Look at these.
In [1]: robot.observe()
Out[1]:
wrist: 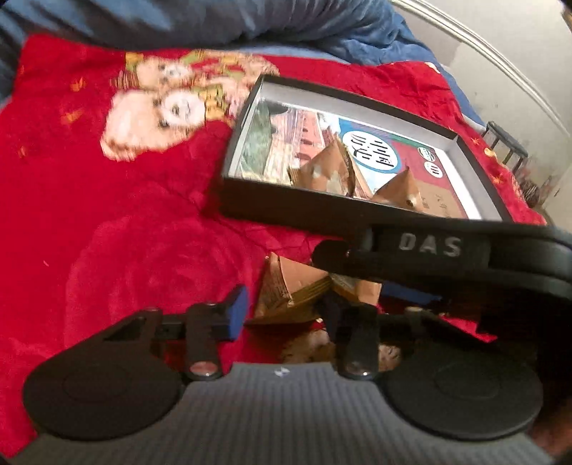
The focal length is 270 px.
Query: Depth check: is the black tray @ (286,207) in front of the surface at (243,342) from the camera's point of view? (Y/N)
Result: N.
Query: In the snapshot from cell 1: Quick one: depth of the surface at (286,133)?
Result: ~276 mm.
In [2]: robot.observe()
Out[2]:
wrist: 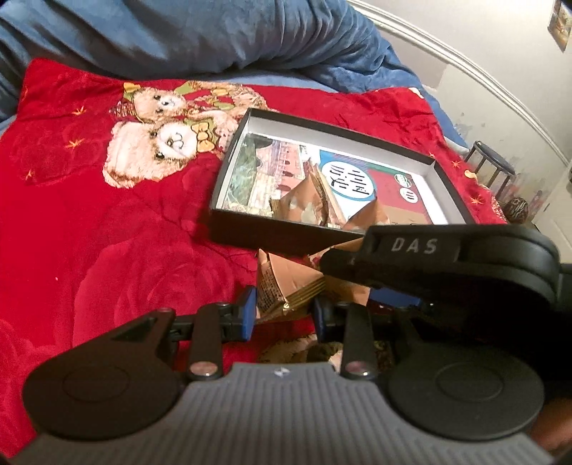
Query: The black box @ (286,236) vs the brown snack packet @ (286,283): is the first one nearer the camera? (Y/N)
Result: N.
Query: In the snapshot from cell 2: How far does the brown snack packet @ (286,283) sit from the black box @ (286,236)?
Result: ~82 mm.
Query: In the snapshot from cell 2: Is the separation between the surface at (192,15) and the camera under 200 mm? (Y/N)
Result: N.
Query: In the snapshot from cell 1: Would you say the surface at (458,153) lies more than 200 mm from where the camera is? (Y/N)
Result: Y.
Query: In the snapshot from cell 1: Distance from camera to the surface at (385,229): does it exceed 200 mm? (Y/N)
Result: N.
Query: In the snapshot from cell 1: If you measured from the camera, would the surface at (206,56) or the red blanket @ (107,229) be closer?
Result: The red blanket @ (107,229).
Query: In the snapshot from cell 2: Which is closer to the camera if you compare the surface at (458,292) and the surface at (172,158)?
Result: The surface at (458,292).
